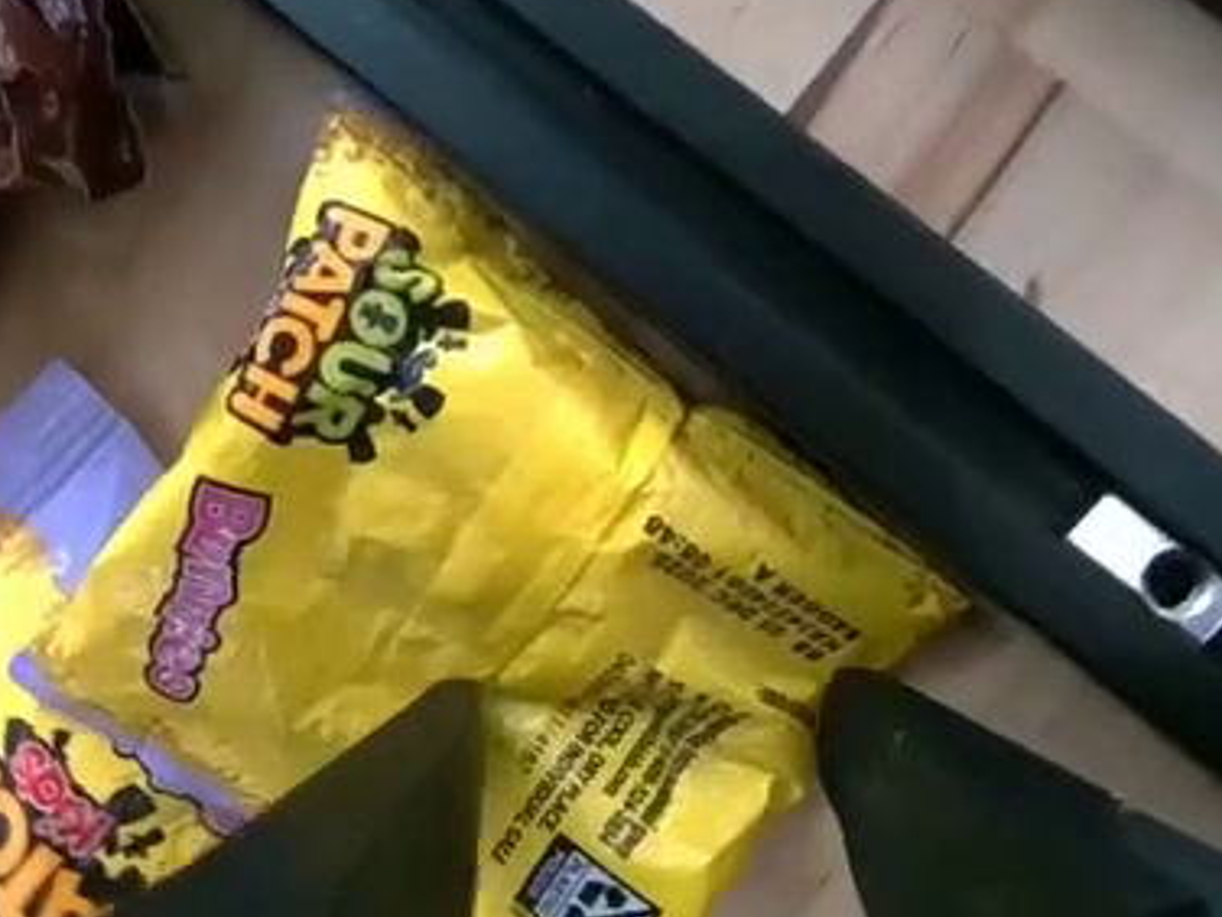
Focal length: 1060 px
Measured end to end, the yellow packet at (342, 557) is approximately 2.4 in.
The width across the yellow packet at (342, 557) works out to 1.5 in.
